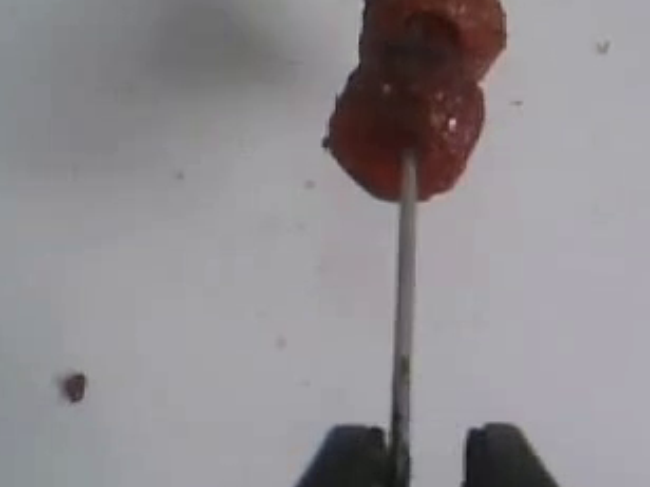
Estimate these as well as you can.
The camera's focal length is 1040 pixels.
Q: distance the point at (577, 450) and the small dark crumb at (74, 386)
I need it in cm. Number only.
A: 8.9
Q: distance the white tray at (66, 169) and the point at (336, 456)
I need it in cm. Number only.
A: 11.3
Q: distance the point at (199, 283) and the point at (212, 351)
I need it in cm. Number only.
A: 1.3
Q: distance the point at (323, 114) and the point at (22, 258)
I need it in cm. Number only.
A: 6.3
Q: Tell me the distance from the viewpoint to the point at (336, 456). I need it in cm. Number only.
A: 10.7
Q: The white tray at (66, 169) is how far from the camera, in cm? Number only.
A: 20.2
